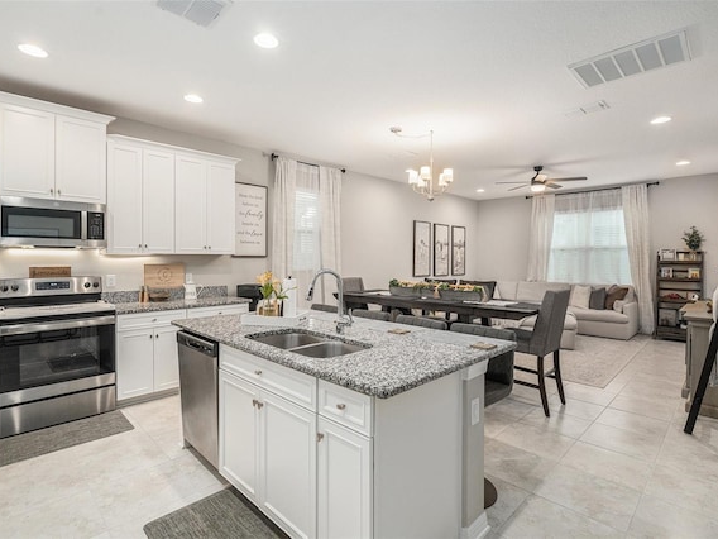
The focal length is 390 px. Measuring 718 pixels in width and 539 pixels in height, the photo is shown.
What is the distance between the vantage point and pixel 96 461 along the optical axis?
260cm

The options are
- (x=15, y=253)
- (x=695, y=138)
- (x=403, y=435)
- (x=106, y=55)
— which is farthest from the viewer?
(x=695, y=138)

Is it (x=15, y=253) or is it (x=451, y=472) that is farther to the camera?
(x=15, y=253)

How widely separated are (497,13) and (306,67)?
1298mm

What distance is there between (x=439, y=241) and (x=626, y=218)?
3239mm

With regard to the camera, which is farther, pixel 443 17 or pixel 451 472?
pixel 443 17

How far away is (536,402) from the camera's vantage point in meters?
3.73

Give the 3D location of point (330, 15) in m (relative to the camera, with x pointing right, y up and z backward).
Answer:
(-0.16, 1.43, -2.23)

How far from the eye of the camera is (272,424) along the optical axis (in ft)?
6.23

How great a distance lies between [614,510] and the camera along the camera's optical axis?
2.16 metres

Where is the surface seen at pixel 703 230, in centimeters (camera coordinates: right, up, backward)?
(555, 62, -646)

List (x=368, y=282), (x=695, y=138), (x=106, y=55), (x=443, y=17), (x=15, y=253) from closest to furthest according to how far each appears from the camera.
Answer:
1. (x=443, y=17)
2. (x=106, y=55)
3. (x=15, y=253)
4. (x=695, y=138)
5. (x=368, y=282)

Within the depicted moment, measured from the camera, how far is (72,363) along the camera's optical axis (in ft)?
10.5

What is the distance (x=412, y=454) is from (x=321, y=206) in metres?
4.32

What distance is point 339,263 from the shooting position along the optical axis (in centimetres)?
568

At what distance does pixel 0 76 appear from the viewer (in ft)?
9.70

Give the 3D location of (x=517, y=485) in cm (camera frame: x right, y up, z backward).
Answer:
(95, -129, -238)

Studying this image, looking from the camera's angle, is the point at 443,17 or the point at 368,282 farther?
the point at 368,282

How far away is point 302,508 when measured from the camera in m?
1.73

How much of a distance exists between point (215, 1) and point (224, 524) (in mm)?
2735

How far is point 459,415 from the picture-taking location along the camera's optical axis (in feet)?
6.09

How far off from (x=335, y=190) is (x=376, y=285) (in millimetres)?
1770

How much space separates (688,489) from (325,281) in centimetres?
414
